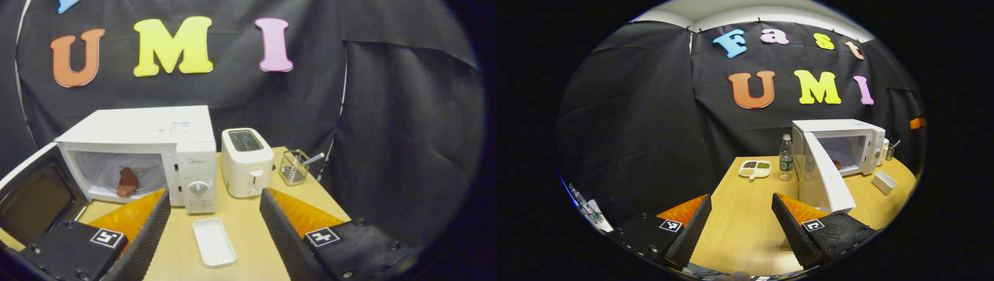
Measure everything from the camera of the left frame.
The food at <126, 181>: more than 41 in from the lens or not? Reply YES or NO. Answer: NO.
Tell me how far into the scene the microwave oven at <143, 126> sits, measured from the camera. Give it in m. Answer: 0.407 m from the camera.
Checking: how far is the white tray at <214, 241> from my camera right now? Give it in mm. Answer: Depth: 370 mm.
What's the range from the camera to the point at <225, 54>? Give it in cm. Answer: Estimated at 72.1 cm.
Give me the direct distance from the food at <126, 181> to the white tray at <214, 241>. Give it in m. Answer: My estimate is 0.325 m.
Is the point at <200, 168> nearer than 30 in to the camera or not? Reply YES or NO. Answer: YES.
